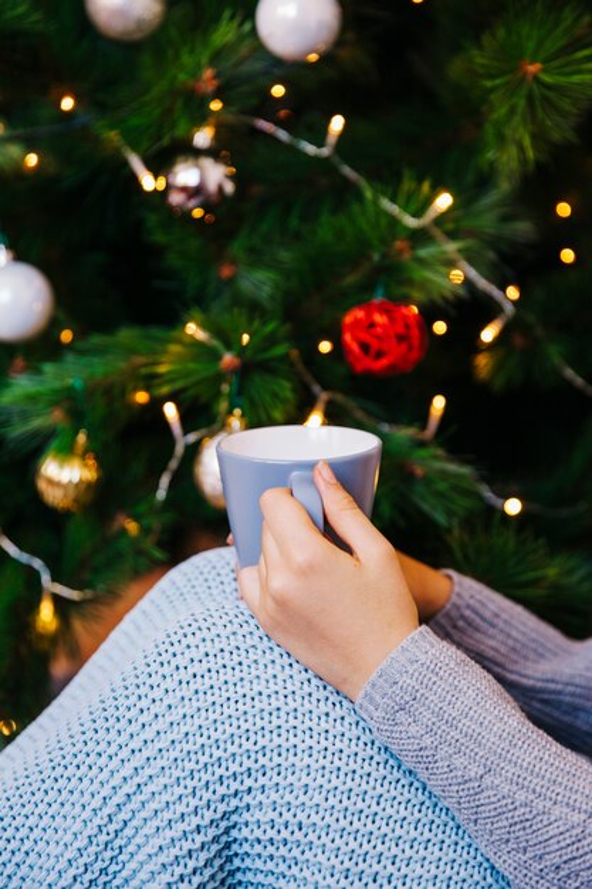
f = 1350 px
<question>Guess how far the red ornament @ 384,338 is from the lens. Give it in centimetres.</question>
<answer>98.7 cm</answer>
<question>Guess how far the blue mug @ 293,473 is from the lens. Give it in centimetres.</question>
<answer>74.0 cm</answer>
<question>Guess how far the silver bauble @ 198,183 is from the lens. Give it in centimetres.</question>
<answer>104.7 cm</answer>
<question>Guess how far the spot at 528,740 is from the lens. Give it in centimetres.</question>
<answer>74.2 cm</answer>
<question>Guess how far the spot at 26,511 is from the lens. Give it in centimetres.</question>
<answer>138.9 cm</answer>
<question>Guess how far the spot at 114,540 is from the lens. Give it in centimetres.</question>
<answer>118.1 cm</answer>
<question>What distance is the spot at 176,179 from the camera at, in centimetres?</question>
<answer>104.7 cm</answer>
